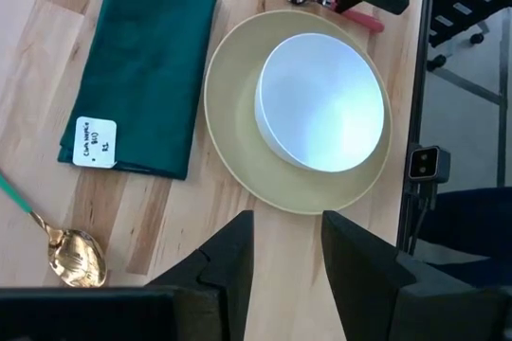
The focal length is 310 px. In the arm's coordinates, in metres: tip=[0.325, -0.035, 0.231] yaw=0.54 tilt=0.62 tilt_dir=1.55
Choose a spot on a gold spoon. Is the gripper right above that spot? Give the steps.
Gold spoon: at (73, 256)
Where the gripper would land: (196, 226)
Gap right in the image ≈ -0.114 m
Gap up in the image ≈ -0.026 m
Image right, in the arm's axes = (cos(yaw), sin(yaw)) = (cos(0.54), sin(0.54)) = (0.858, 0.514)
Image up, in the arm's axes = (-sin(yaw), cos(yaw)) = (-0.514, 0.858)
Move = gap right · image right + gap up · image up = -0.114 · (0.858, 0.514) + (-0.026) · (-0.514, 0.858) = (-0.084, -0.081) m
New position = tip + move = (0.325, -0.035) + (-0.084, -0.081) = (0.241, -0.116) m
Length of the move = √((-0.084)² + (-0.081)²) = 0.117 m
Lined up (within 0.02 m)? 0.117 ≥ 0.02, so no
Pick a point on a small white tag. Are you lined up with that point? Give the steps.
Small white tag: at (92, 142)
Where the gripper would land: (196, 226)
Gap right in the image ≈ -0.106 m
Gap up in the image ≈ 0.081 m
Image right, in the arm's axes = (cos(yaw), sin(yaw)) = (cos(0.54), sin(0.54)) = (0.858, 0.514)
Image up, in the arm's axes = (-sin(yaw), cos(yaw)) = (-0.514, 0.858)
Move = gap right · image right + gap up · image up = -0.106 · (0.858, 0.514) + 0.081 · (-0.514, 0.858) = (-0.133, 0.015) m
New position = tip + move = (0.325, -0.035) + (-0.133, 0.015) = (0.192, -0.020) m
Length of the move = √((-0.133)² + 0.015²) = 0.134 m
Lined up (within 0.02 m)? 0.134 ≥ 0.02, so no
